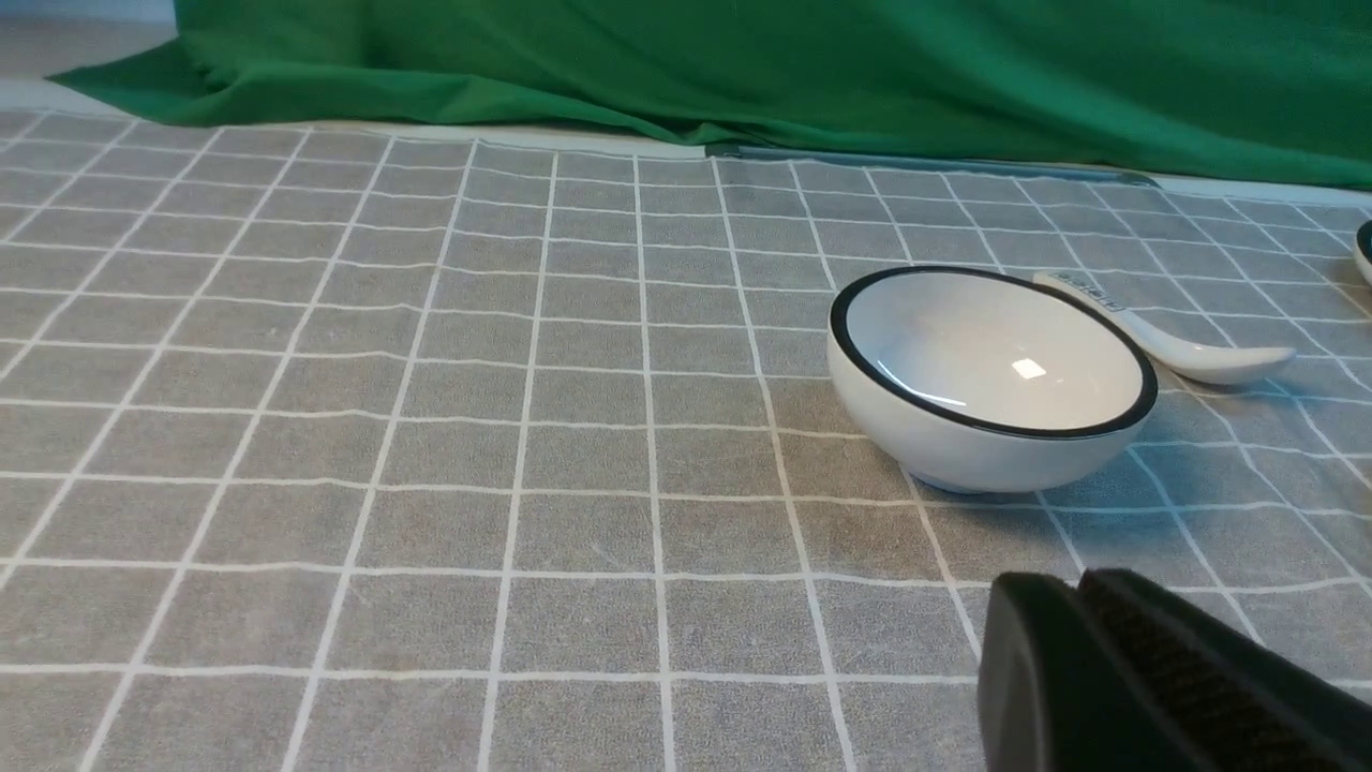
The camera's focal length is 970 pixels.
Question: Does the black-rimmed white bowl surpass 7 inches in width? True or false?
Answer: false

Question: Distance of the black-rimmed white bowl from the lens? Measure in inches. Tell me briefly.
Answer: 14.7 inches from the camera.

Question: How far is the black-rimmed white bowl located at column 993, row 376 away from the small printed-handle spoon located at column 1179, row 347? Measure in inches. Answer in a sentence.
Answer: That's roughly 4.8 inches.

